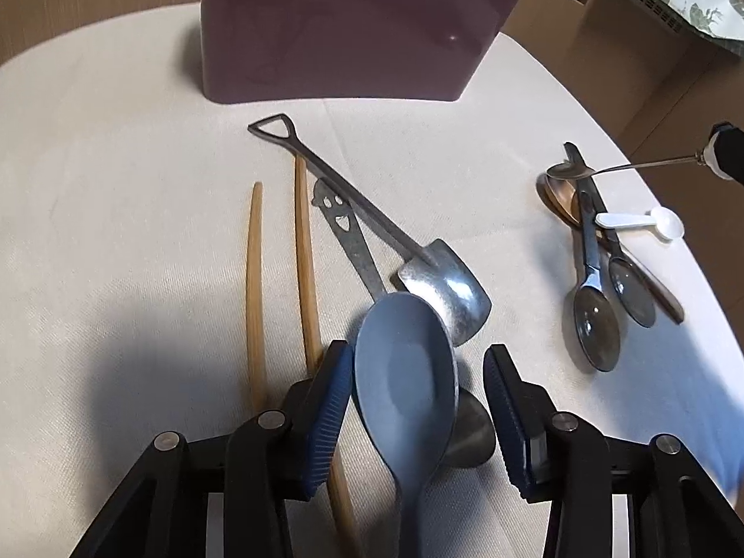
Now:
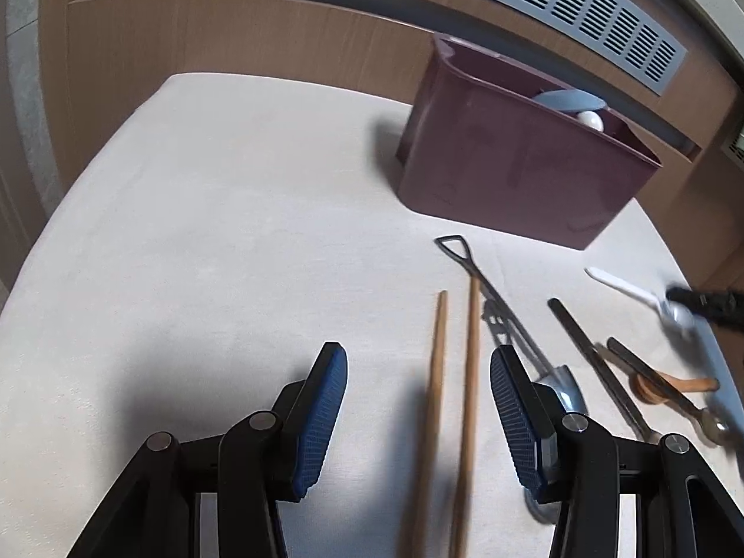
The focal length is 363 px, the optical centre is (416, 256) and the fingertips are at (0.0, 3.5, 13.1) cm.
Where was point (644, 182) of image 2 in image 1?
[511, 7]
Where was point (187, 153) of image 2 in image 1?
[0, 143]
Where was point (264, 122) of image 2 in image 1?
[71, 75]
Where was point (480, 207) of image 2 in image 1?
[311, 77]
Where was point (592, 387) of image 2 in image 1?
[484, 264]
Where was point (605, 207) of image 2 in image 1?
[464, 42]
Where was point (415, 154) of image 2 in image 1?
[205, 39]
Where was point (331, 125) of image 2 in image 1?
[140, 47]
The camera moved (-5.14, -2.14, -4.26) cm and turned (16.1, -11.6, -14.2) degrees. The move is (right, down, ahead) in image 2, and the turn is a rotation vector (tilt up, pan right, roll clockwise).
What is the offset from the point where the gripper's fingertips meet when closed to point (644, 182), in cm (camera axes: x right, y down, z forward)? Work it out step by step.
In image 1: (511, 7)
Lens distortion: too large to triangulate
Estimated depth ≈ 23.9 cm
Right of the camera ≈ 17.9 cm
Down from the camera ≈ -5.7 cm
From the fingertips = (right, down, depth) - fingertips = (17.9, -5.7, 23.9) - (0.0, 3.5, 13.1) = (17.9, -9.2, 10.8) cm
Would the fingertips close on that exact spot? no
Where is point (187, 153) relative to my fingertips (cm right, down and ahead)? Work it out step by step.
In image 1: (0, 143)
Lens distortion: too large to triangulate
Estimated depth ≈ 21.5 cm
Right of the camera ≈ -16.4 cm
Down from the camera ≈ -7.3 cm
From the fingertips = (right, down, depth) - fingertips = (-16.4, -7.3, 21.5) - (0.0, 3.5, 13.1) = (-16.4, -10.8, 8.4) cm
Would the fingertips close on that exact spot? no
